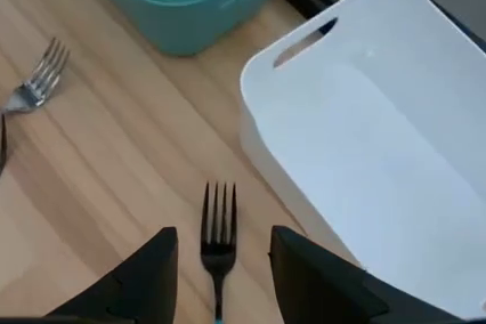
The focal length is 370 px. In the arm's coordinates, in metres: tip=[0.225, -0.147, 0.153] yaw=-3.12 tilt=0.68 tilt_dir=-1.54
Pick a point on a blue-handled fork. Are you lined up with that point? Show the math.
Blue-handled fork: pixel (217, 243)
Spot straight below the gripper: (210, 274)
Offset right in the image ≈ 0.004 m
Offset up in the image ≈ 0.022 m
Image right, in the arm's axes = (cos(yaw), sin(yaw)) = (cos(-3.12), sin(-3.12)) = (-1.000, -0.022)
Image up, in the arm's axes = (-sin(yaw), cos(yaw)) = (0.022, -1.000)
Move = offset right × image right + offset up × image up = 0.004 × (-1.000, -0.022) + 0.022 × (0.022, -1.000) = (-0.004, -0.022) m
Target = tip + move = (0.225, -0.147) + (-0.004, -0.022) = (0.221, -0.169) m
Length of the move = √((-0.004)² + (-0.022)²) = 0.022 m
Lined up (within 0.02 m)? 0.022 ≥ 0.02, so no
